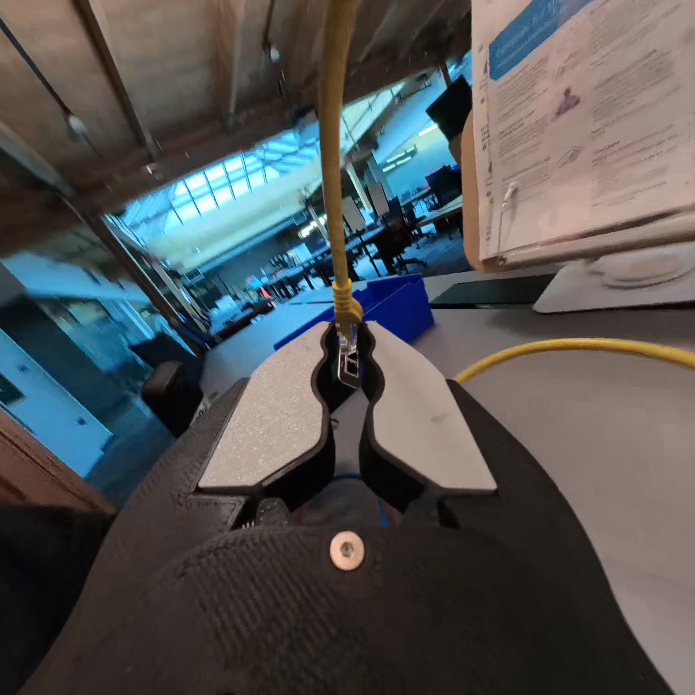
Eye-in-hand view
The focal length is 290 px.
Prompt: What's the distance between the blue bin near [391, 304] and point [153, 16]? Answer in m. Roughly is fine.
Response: I get 4.2 meters.

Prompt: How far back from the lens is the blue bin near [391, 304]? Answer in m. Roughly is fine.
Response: Close to 0.5 meters.

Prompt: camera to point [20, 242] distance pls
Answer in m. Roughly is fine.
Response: Close to 4.0 meters.

